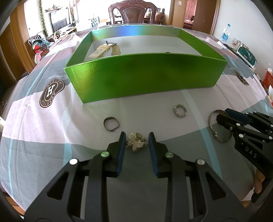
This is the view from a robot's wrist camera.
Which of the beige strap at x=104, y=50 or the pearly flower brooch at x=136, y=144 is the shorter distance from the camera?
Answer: pearly flower brooch
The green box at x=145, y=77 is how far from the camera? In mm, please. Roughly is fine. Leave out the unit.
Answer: 140
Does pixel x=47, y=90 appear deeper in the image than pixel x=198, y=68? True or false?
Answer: True
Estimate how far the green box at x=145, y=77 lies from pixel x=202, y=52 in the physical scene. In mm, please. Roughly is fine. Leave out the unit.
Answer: 187
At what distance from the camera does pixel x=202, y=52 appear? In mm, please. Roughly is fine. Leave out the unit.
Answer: 195
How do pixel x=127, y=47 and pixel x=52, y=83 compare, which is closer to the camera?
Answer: pixel x=52, y=83
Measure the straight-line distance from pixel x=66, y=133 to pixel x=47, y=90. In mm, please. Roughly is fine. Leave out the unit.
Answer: 142
